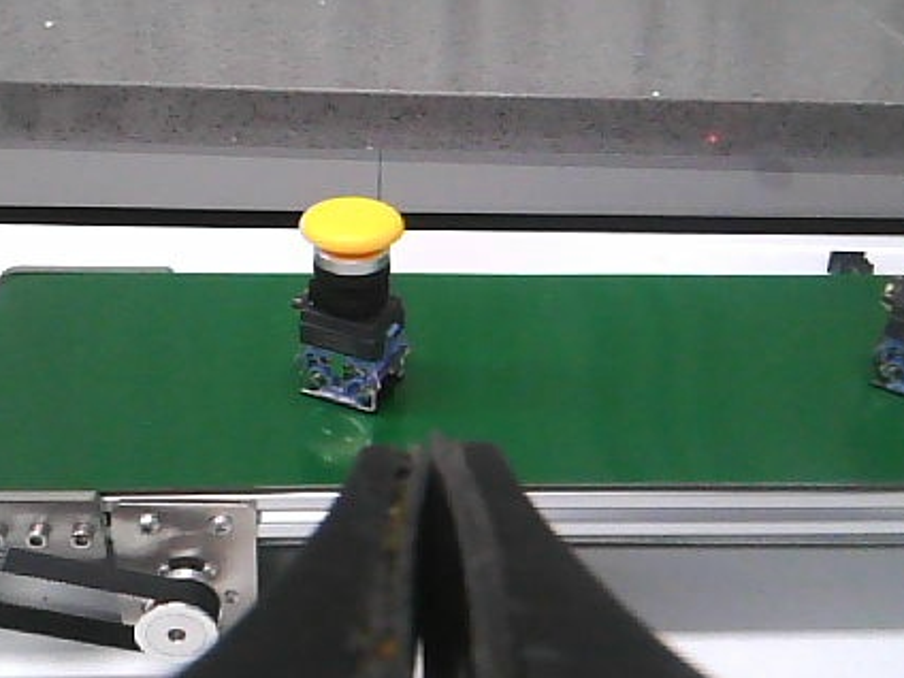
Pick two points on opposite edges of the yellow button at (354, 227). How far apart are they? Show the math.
Physical size ≈ 3.6 cm
Edge pixels: (301, 227), (404, 227)
Size in pixels = 404 - 301 = 103 px
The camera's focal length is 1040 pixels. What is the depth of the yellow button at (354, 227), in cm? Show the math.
Depth = focal length · physical size / size in pixels = 1040 · 3.6 / 103 = 36.3 cm
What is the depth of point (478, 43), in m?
0.718
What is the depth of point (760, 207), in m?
0.692
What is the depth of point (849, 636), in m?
0.405
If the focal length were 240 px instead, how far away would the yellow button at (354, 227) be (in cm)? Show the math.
Depth = focal length · physical size / size in pixels = 240 · 3.6 / 103 = 8.4 cm
